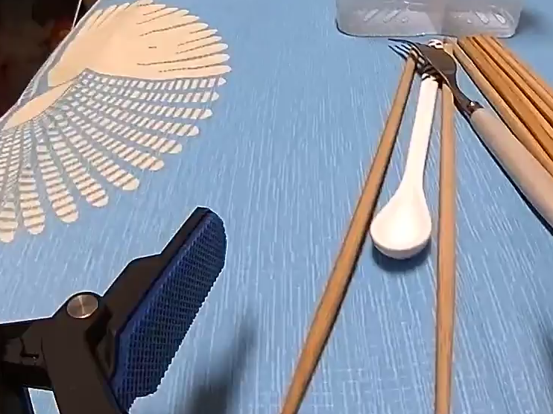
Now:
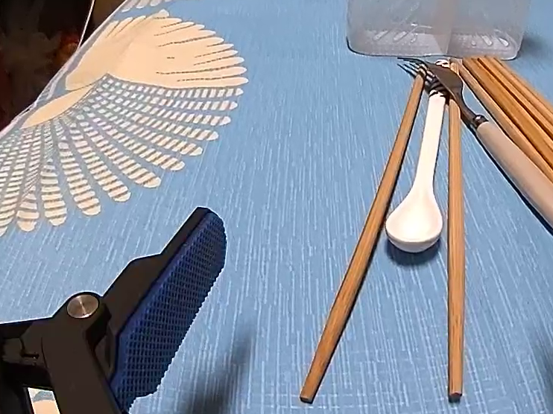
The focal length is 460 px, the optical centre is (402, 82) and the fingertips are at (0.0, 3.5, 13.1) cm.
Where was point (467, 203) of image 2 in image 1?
[460, 201]
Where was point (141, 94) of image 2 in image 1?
[122, 89]
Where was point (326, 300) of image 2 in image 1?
[308, 311]
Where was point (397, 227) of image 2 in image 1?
[383, 232]
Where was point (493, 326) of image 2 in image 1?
[485, 340]
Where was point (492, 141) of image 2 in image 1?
[487, 130]
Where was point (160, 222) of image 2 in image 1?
[139, 227]
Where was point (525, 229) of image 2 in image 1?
[521, 229]
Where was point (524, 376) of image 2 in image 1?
[516, 394]
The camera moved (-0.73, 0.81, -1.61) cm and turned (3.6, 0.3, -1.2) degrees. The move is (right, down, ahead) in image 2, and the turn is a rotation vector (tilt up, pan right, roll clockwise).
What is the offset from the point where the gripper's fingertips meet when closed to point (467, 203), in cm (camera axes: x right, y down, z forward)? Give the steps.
Match in image 1: (460, 201)
Lens distortion: small
Corrected for the turn = (460, 201) rotated by (-3.6, -0.3, 1.2) degrees = (456, 233)
Parallax in y = 233 - 203 = 30 px
Pixels from centre = 233 - 82 = 151 px
Depth = (focal length * move down - pixels from centre * move ahead) / parallax = (460 * 0.81 - 151 * (-1.61)) / 30 = (372.6 - (-243.11)) / 30 = 615.71 / 30 = 20.5 cm
Right of the camera ≈ 3.0 cm
Down from the camera ≈ 5.6 cm
Offset = (right, down, depth) - fingertips = (3.0, 5.6, 20.5) - (0.0, 3.5, 13.1) = (3.0, 2.1, 7.4) cm
Between the fingers? no
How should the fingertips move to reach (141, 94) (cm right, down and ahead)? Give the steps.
Match in image 1: (122, 89)
Lens distortion: too large to triangulate
Estimated depth ≈ 25.3 cm
Right of the camera ≈ -16.2 cm
Down from the camera ≈ 0.7 cm
Offset = (right, down, depth) - fingertips = (-16.2, 0.7, 25.3) - (0.0, 3.5, 13.1) = (-16.2, -2.8, 12.2) cm
Between the fingers? no
